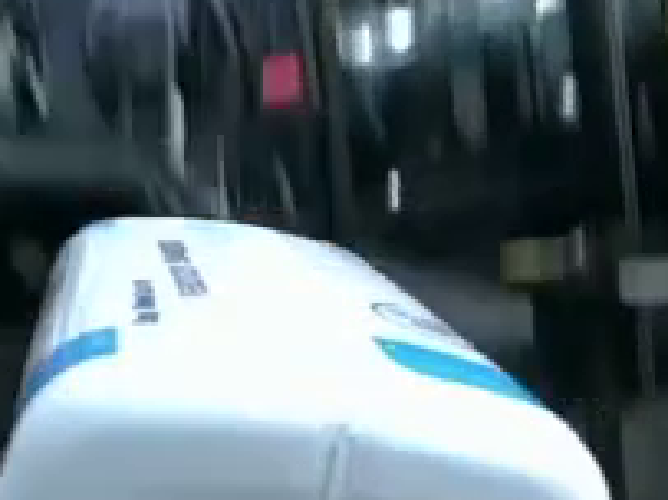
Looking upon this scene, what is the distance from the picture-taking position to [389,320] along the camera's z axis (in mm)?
82

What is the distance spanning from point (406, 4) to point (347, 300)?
357.4 centimetres

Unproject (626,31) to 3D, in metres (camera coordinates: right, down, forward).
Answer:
(0.891, -0.685, 3.668)

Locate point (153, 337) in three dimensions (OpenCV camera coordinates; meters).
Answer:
(-0.012, 0.006, 0.070)

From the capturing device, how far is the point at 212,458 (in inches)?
2.43

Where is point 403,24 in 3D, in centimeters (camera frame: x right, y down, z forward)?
(20.0, -72.0, 358.2)

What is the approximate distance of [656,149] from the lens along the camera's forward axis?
3.73 metres

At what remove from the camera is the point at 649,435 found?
3.43 meters

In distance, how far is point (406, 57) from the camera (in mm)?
3603

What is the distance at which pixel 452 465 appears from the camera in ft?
0.21

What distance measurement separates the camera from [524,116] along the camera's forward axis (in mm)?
3681

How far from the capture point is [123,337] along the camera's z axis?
70 millimetres

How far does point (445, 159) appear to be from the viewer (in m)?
3.67
